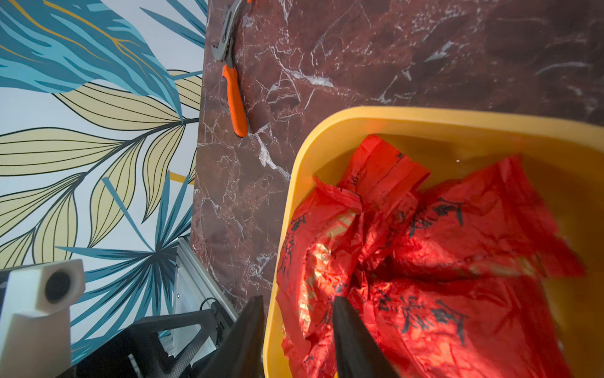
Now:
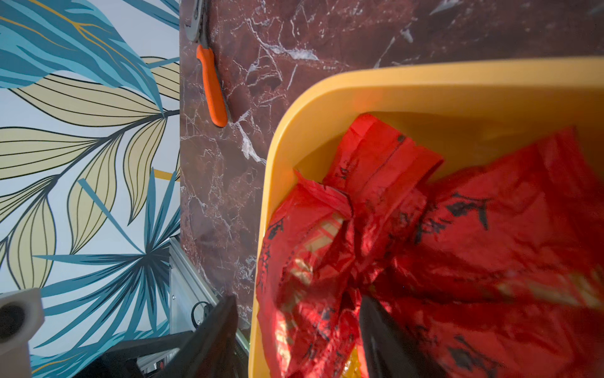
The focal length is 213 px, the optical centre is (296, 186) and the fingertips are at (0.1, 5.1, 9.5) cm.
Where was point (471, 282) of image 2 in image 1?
[450, 264]
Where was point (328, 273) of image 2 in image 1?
[343, 256]
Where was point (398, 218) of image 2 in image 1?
[396, 215]
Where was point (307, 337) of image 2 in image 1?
[324, 306]
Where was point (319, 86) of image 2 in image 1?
[339, 114]
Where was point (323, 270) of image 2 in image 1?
[339, 253]
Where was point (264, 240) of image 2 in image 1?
[287, 232]
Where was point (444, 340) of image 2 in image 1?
[428, 304]
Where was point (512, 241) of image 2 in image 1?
[479, 234]
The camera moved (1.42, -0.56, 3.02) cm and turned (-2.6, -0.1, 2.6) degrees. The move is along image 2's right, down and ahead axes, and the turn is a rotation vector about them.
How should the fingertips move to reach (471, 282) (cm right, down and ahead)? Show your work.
Same point in image 1: (450, 264)
Lens distortion: small
Corrected for the turn = (450, 264) rotated by (2.6, 0.1, -2.6) degrees = (451, 246)
Disparity in y = 246 − 282 = -36 px
Pixels from centre = 246 − 186 = 60 px
Depth = (focal length × move down − pixels from centre × move ahead) ÷ disparity = (213 × (-0.56) − 60 × 3.02) ÷ (-36) = (-119.28 − 181.2) ÷ (-36) = -300.48 ÷ (-36) = 8.3 cm
Right of the camera ≈ 6.9 cm
Down from the camera ≈ 3.5 cm
Offset = (right, down, depth) − fingertips = (6.9, 3.5, 8.3) − (0.1, 5.1, 9.5) = (6.8, -1.6, -1.2) cm
Between the fingers? no
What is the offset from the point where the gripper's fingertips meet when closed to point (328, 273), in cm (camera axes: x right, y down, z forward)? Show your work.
Same point in image 1: (343, 256)
Lens distortion: small
Corrected for the turn = (343, 256) rotated by (2.6, 0.1, -2.6) degrees = (346, 243)
Disparity in y = 243 − 273 = -30 px
Pixels from centre = 243 − 186 = 57 px
Depth = (focal length × move down − pixels from centre × move ahead) ÷ disparity = (213 × (-0.56) − 57 × 3.02) ÷ (-30) = (-119.28 − 172.14) ÷ (-30) = -291.42 ÷ (-30) = 9.7 cm
Right of the camera ≈ 1.5 cm
Down from the camera ≈ 3.7 cm
Offset = (right, down, depth) − fingertips = (1.5, 3.7, 9.7) − (0.1, 5.1, 9.5) = (1.4, -1.4, 0.2) cm
Between the fingers? maybe
